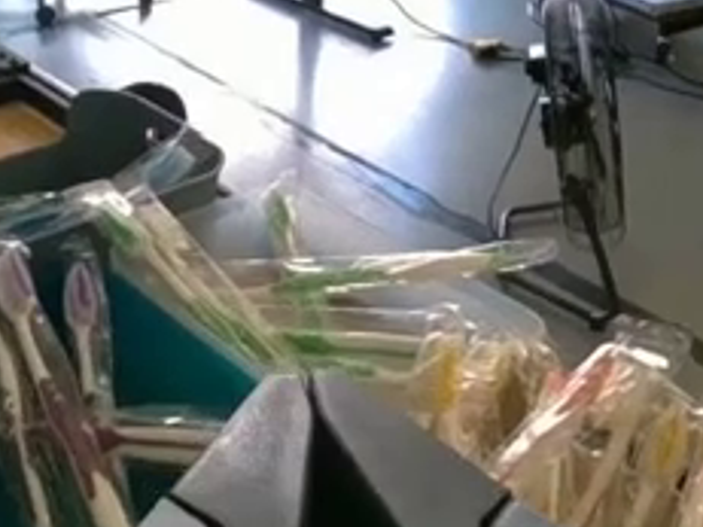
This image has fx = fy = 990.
the spot at pixel <442, 184> depth estimate: 2.5 meters.
distance camera to the spot at pixel <640, 166>: 2.7 meters.
distance from camera to the spot at pixel <293, 156>: 2.6 meters.
d(the spot at pixel <692, 233>, the spot at pixel <640, 166>): 0.3 meters.
the spot at pixel <692, 233> z-depth: 2.4 meters.
